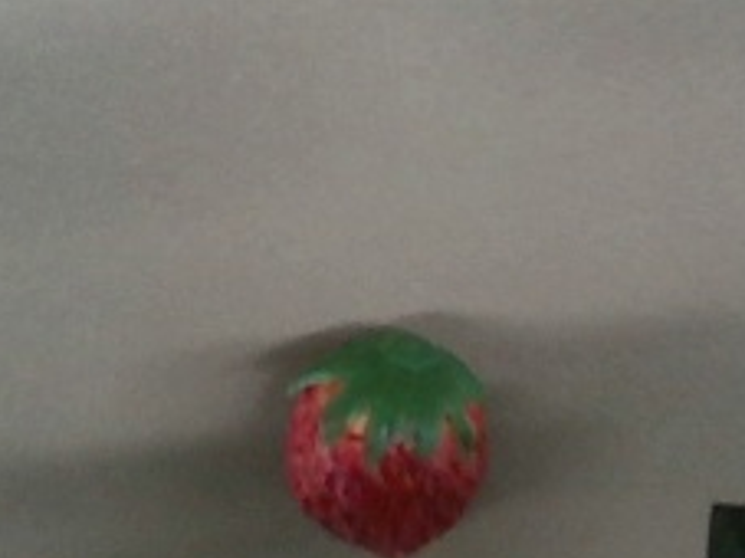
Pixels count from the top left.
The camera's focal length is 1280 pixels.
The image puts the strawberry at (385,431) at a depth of 18.7 cm.
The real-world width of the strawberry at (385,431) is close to 3.2 cm.
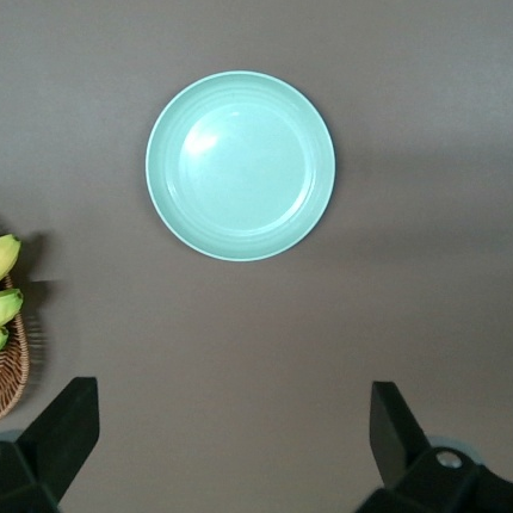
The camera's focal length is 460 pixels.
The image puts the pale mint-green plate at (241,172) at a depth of 50.6 cm.
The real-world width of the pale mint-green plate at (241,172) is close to 19.9 cm.
